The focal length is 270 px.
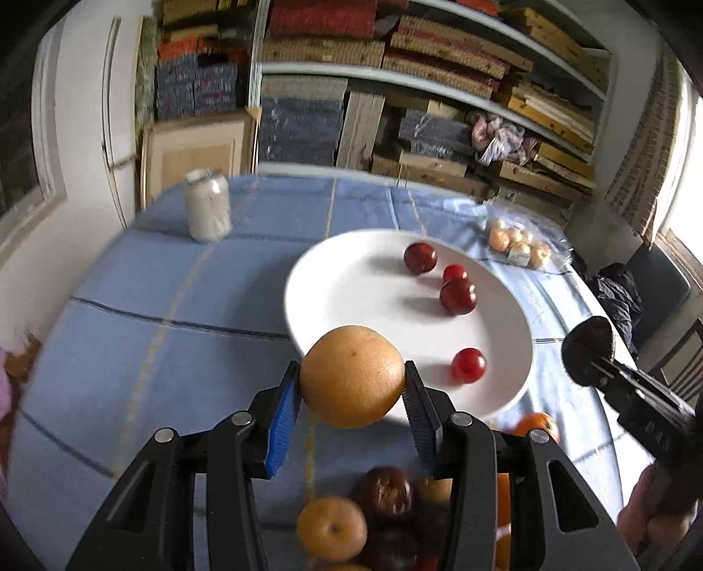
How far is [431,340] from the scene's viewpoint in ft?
0.845

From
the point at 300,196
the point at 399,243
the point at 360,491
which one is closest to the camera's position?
the point at 360,491

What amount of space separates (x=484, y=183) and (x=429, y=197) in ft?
3.073

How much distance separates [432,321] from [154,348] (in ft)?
0.924

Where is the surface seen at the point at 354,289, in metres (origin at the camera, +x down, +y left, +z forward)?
(-0.010, -0.002, 0.291)

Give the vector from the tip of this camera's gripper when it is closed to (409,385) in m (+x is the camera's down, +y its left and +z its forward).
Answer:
(0.000, -0.023, -0.027)

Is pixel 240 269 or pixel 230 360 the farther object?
pixel 240 269

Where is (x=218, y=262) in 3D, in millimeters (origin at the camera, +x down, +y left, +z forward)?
(-45, 165, 302)

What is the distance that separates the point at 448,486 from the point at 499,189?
1.377m

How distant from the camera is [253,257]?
1.040 ft

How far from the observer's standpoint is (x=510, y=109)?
2.917ft

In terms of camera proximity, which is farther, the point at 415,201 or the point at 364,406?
the point at 415,201

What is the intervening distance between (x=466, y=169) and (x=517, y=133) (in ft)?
1.170

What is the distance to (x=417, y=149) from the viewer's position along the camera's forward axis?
1.101 metres

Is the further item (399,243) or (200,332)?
(399,243)

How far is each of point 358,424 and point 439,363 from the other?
159 millimetres

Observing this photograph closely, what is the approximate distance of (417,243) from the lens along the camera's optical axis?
1.011 ft

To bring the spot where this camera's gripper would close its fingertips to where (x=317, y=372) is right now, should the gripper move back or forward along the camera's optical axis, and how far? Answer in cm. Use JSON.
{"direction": "back", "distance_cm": 2.9}

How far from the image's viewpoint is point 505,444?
6.6cm

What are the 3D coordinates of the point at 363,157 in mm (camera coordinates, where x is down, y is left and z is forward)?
(-682, -49, 1181)

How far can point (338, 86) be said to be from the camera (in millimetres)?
928

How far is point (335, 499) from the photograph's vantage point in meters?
0.131

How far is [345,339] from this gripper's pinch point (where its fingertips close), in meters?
0.030

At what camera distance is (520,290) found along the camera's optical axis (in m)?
0.352

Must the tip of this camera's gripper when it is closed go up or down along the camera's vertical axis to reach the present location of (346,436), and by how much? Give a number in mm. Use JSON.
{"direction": "down", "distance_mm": 68}

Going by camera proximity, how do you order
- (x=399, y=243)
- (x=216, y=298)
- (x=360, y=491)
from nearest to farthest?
(x=360, y=491) → (x=216, y=298) → (x=399, y=243)
